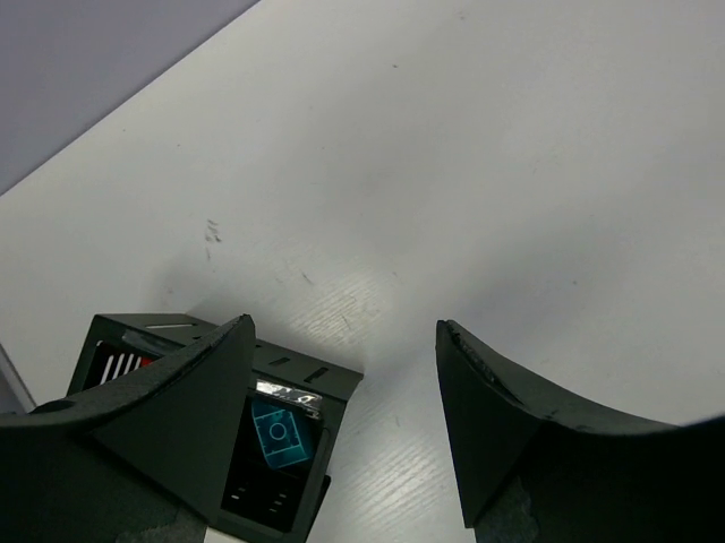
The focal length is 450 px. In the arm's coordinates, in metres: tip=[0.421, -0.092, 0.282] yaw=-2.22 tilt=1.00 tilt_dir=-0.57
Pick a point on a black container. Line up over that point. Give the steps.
Black container: at (270, 503)
Going straight down, the gripper lands at: (388, 325)
Error right in the image ≈ -0.078 m
Error up in the image ≈ -0.128 m
Image right, in the arm's axes = (cos(yaw), sin(yaw)) = (cos(-2.22), sin(-2.22)) = (-0.605, -0.797)
Image up, in the arm's axes = (-sin(yaw), cos(yaw)) = (0.797, -0.605)
Move = error right × image right + error up × image up = -0.078 × (-0.605, -0.797) + (-0.128) × (0.797, -0.605) = (-0.055, 0.140) m
New position = tip + move = (0.421, -0.092) + (-0.055, 0.140) = (0.366, 0.048) m
Length of the move = √((-0.055)² + 0.140²) = 0.150 m
Lined up to begin with (within 0.02 m)? 0.150 ≥ 0.02, so no
